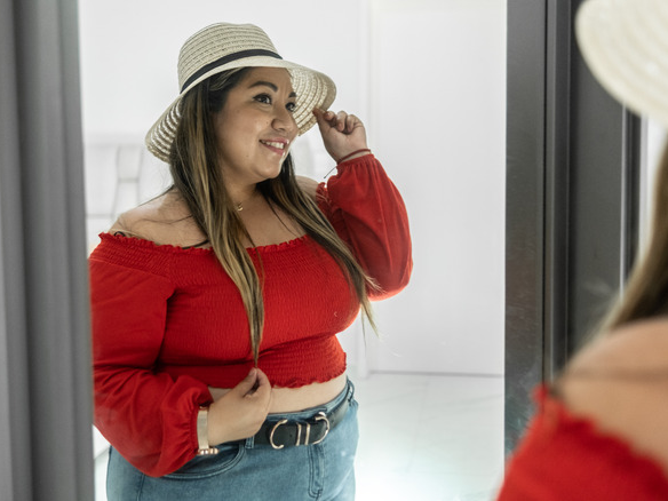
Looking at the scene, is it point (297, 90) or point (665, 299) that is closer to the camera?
point (665, 299)

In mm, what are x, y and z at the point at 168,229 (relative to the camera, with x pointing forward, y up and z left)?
(1052, 33, 255)

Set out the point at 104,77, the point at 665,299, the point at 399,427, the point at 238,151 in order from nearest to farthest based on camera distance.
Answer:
the point at 665,299
the point at 104,77
the point at 238,151
the point at 399,427

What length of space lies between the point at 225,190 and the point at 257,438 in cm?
41

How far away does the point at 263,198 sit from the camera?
48.0 inches

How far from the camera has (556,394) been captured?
400mm

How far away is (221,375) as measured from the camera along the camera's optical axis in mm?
1049

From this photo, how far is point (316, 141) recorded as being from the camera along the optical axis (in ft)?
4.28

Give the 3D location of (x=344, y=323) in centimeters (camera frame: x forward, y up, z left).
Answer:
(115, -12, -2)

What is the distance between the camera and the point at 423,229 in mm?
1276

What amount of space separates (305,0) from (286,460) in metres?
0.79

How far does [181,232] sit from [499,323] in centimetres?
57

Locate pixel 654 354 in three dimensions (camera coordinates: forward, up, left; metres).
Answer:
(0.36, -0.06, -0.18)

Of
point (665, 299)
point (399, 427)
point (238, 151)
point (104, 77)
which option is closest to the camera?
point (665, 299)

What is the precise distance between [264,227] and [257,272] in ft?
0.36

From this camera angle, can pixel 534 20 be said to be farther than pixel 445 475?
No

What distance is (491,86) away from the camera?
3.84ft

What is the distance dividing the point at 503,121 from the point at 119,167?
65 centimetres

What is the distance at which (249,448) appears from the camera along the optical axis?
1.04 m

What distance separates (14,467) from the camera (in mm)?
689

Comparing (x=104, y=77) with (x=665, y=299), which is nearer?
(x=665, y=299)

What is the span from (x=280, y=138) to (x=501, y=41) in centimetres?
41

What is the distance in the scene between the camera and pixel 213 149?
3.79 feet
